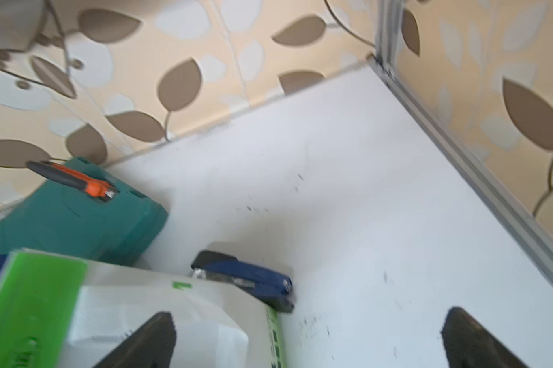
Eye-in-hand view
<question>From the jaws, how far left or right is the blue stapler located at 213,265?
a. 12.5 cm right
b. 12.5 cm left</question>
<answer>b</answer>
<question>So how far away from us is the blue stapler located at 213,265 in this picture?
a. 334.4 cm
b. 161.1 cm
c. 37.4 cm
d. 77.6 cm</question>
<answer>c</answer>
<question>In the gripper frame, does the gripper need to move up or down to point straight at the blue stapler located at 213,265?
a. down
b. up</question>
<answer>a</answer>
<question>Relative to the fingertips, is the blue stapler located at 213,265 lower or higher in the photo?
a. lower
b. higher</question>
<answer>b</answer>
